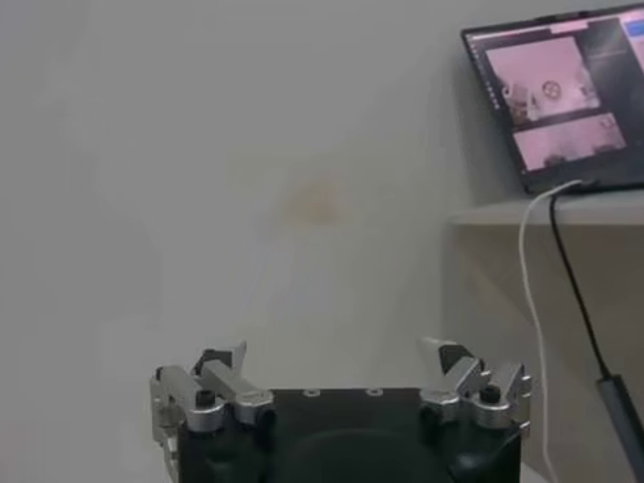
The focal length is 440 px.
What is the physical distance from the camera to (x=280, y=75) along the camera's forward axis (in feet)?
1.716

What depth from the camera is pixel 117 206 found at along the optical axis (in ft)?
1.555

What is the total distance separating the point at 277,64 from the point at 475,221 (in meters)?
0.303

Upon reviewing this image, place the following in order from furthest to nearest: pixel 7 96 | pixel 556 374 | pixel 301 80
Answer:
pixel 556 374 → pixel 301 80 → pixel 7 96

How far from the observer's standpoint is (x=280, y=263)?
0.531m

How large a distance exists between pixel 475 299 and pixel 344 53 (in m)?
0.377

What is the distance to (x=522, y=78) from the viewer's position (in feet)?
1.868

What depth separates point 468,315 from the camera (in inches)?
24.23

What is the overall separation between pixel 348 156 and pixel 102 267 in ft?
1.035

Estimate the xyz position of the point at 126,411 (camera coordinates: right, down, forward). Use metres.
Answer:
(-0.221, 0.192, 0.483)

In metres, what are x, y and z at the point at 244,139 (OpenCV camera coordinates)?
(-0.091, -0.120, 0.513)

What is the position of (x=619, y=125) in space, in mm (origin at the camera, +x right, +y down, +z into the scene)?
(400, -156, 589)

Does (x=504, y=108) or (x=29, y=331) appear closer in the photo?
(x=29, y=331)

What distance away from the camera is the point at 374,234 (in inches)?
22.32

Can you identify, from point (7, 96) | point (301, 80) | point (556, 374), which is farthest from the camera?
point (556, 374)

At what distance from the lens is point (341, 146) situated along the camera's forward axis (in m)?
0.549

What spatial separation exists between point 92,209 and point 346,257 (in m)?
0.300

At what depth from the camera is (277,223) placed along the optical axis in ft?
1.732

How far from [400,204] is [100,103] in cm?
37.5

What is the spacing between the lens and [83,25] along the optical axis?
0.458 meters

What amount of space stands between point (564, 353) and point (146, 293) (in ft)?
1.990

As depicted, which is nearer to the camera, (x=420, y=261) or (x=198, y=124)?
(x=198, y=124)

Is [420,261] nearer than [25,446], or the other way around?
[25,446]
